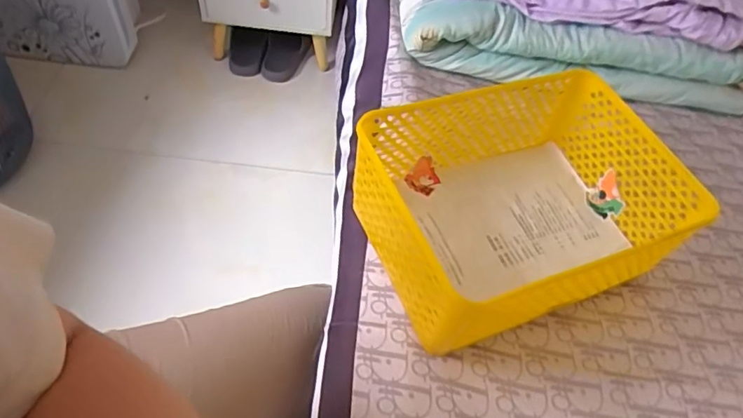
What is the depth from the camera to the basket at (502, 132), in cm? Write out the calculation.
Opposite edges: (372, 247), (654, 133)
Physical size across the line of sight ≈ 29.6 cm
Size in the image = √((654 − 372)² + (247 − 133)²) = 304 px
Focal length ≈ 550 px
Distance from the camera = focal length × physical size ÷ size in the image = 550 × 29.6 ÷ 304 = 53.6 cm
